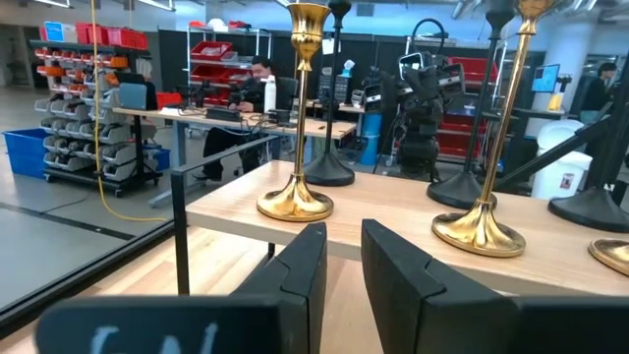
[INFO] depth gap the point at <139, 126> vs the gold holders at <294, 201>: 241 centimetres
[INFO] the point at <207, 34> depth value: 479 centimetres
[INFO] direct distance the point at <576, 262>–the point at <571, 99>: 411 centimetres
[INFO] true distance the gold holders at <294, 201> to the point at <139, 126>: 288 centimetres
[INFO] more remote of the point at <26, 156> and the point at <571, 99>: The point at <571, 99>
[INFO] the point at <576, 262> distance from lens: 23 centimetres
